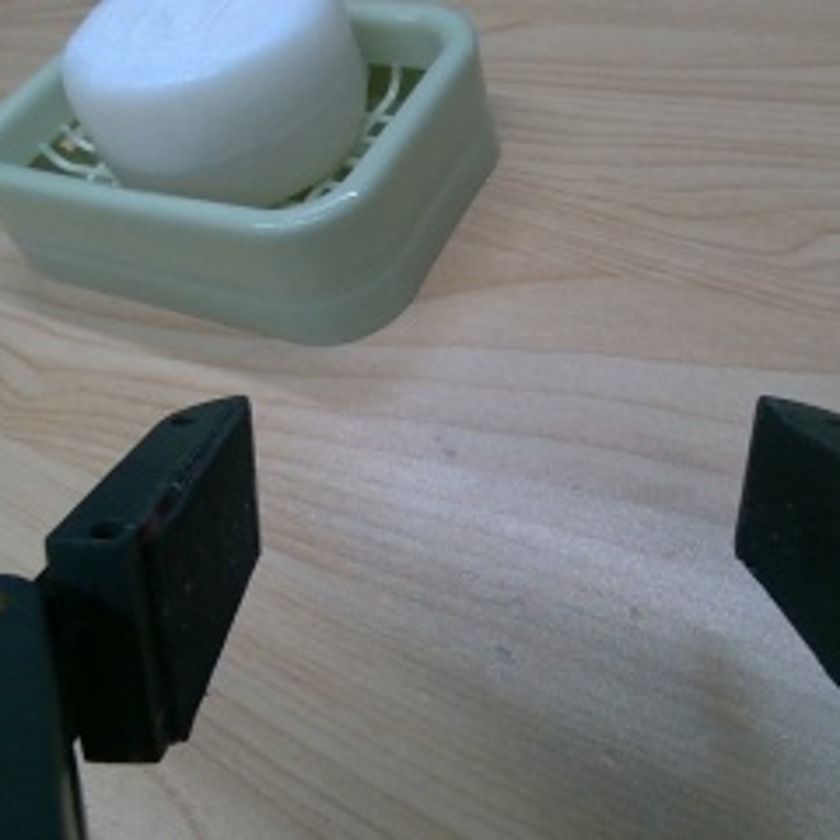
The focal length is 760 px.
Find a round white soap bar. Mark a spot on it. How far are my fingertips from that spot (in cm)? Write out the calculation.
Where the fingertips would meet: at (495, 478), depth ≈ 11.2 cm
Round white soap bar: at (211, 82), depth ≈ 15.1 cm
Forward = object depth − fingertip depth = 15.1 − 11.2 = 3.9 cm
Right of the fingertips ≈ -5.3 cm
Down from the fingertips ≈ -7.6 cm
Total distance = √(forward² + right² + down²) = √(3.9² + (-5.3)² + (-7.6)²) = 10.1 cm
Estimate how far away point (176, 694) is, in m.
0.075
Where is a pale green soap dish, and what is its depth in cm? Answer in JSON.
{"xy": [306, 271], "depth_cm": 15.4}
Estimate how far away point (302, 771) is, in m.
0.121
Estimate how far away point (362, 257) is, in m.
0.157
